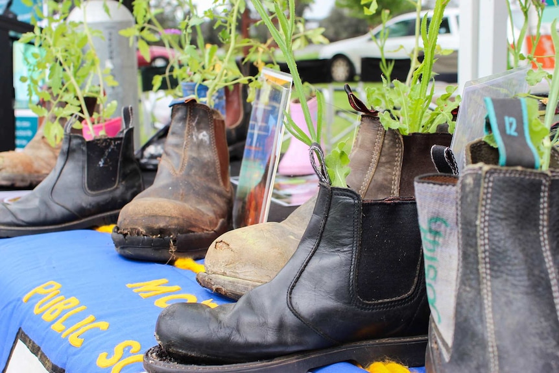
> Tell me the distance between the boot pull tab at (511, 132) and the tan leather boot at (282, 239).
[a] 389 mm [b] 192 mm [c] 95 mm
a
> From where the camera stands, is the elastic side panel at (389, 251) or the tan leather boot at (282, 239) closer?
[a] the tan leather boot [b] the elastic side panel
b
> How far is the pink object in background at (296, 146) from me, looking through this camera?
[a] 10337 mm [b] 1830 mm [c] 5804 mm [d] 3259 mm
b
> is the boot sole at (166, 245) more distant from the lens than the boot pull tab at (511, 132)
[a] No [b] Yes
b
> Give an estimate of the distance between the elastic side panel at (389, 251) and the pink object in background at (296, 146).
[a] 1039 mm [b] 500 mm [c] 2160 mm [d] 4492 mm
a
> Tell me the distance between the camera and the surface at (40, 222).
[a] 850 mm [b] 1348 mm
b
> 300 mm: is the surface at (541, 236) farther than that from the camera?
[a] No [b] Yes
b
